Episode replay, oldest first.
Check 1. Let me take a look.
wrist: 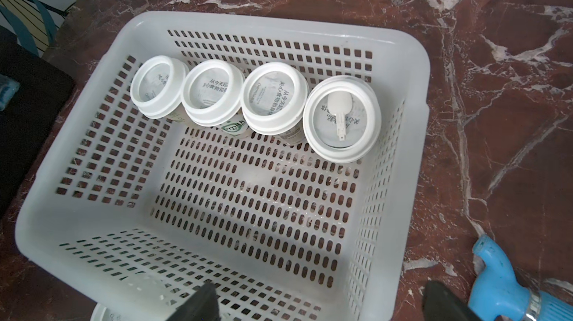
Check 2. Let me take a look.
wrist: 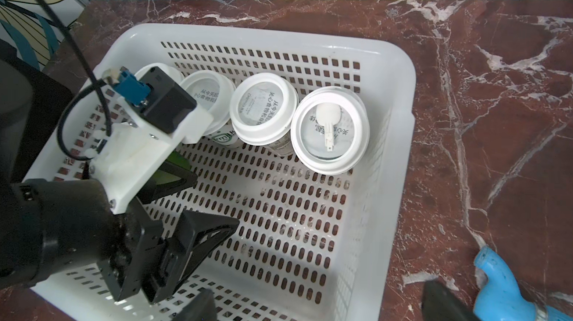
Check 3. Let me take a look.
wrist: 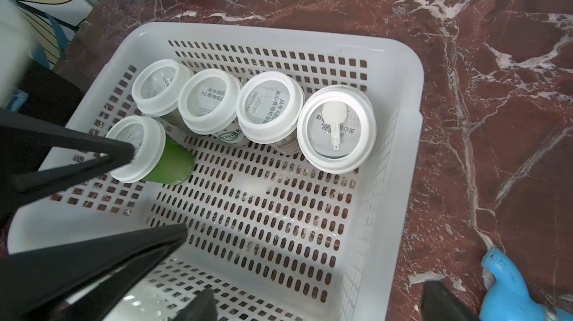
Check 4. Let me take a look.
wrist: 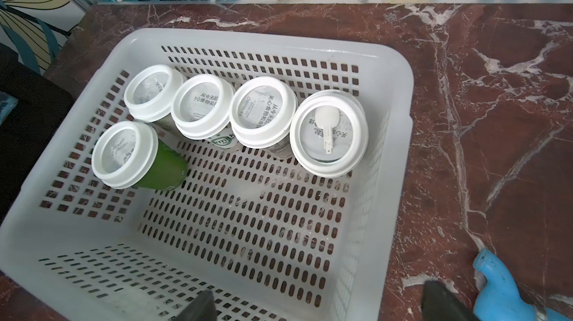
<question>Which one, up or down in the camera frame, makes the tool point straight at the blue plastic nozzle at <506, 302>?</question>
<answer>down</answer>
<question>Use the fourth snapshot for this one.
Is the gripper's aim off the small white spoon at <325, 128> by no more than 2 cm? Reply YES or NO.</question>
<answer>YES</answer>
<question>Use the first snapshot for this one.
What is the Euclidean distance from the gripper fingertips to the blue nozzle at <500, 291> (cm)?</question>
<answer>20.0</answer>
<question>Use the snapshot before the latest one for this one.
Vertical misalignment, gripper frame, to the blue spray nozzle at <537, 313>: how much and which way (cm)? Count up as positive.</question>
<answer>-10.0</answer>
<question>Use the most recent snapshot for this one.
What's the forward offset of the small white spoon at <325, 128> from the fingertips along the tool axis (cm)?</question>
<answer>15.3</answer>
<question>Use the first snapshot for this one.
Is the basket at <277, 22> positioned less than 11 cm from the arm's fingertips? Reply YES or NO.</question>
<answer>NO</answer>
